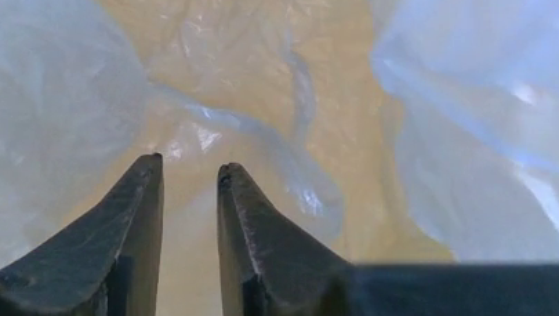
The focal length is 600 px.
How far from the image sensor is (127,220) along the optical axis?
0.327 ft

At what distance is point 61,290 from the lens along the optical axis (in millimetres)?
70

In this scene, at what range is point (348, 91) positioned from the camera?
0.767 feet

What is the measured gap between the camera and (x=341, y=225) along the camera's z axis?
9.21 inches

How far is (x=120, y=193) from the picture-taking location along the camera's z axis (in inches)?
4.57

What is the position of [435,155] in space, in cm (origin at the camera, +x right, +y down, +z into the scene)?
(6.0, -0.2, 24.3)

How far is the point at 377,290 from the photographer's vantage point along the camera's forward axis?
0.04 m

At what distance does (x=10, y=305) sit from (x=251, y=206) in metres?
0.07

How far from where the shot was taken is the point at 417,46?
236mm

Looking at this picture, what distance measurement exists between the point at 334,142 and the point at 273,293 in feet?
0.55

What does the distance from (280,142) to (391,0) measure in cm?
7.0

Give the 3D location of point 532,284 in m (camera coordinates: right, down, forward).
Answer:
(0.014, 0.007, 0.037)

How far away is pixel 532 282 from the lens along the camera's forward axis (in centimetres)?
3.7

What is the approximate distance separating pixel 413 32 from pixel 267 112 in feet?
0.21

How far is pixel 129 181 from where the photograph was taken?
4.95 inches

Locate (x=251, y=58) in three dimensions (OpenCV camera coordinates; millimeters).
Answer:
(-11, -37, 221)
